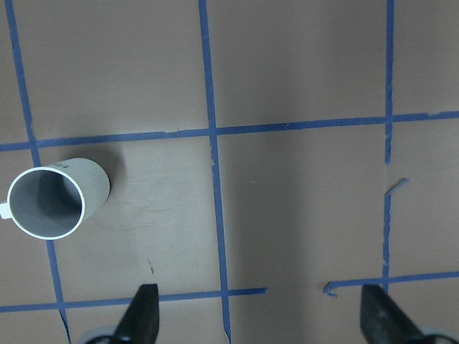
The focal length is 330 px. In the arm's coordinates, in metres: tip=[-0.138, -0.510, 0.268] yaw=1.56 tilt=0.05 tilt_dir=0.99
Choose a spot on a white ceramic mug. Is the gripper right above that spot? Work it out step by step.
White ceramic mug: at (53, 197)
Where the gripper would land: (233, 185)
Offset right in the image ≈ -0.234 m
Offset up in the image ≈ -0.007 m
Image right, in the arm's axes = (cos(yaw), sin(yaw)) = (cos(1.56), sin(1.56)) = (0.011, 1.000)
Image up, in the arm's axes = (-sin(yaw), cos(yaw)) = (-1.000, 0.011)
Move = offset right · image right + offset up · image up = -0.234 · (0.011, 1.000) + (-0.007) · (-1.000, 0.011) = (0.004, -0.234) m
Target = tip + move = (-0.138, -0.510) + (0.004, -0.234) = (-0.134, -0.744) m
Distance to move = √(0.004² + (-0.234)²) = 0.234 m
Lined up (within 0.02 m)? 0.234 ≥ 0.02, so no
